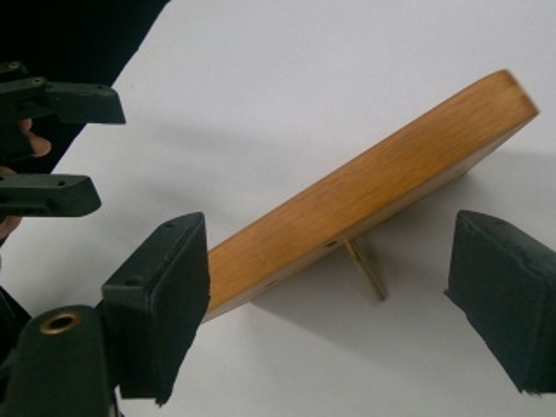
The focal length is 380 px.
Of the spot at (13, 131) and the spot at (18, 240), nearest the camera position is the spot at (13, 131).
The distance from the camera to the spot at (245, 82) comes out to 36.9 cm.
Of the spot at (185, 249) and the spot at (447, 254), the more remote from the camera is the spot at (447, 254).
